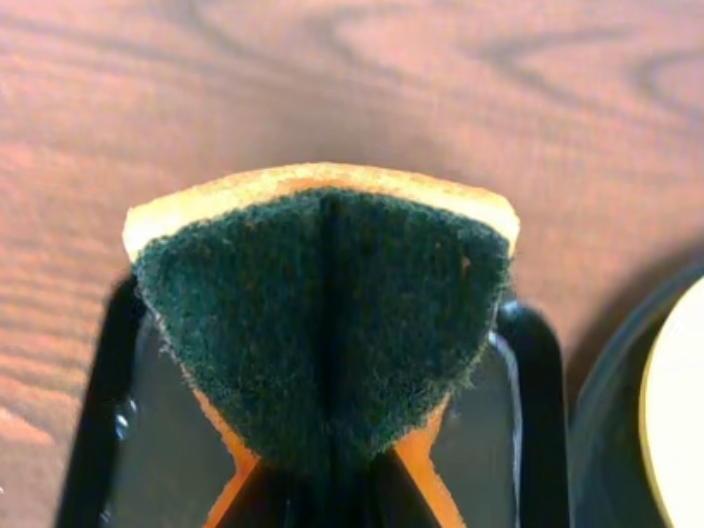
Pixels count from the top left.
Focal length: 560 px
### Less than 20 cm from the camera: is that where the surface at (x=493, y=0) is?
No

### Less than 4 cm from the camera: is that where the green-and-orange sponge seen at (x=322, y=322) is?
No

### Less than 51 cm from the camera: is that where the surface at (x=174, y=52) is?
Yes

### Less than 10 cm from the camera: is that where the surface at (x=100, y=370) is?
No

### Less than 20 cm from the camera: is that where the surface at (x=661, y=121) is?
No

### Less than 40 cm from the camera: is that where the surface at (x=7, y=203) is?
Yes

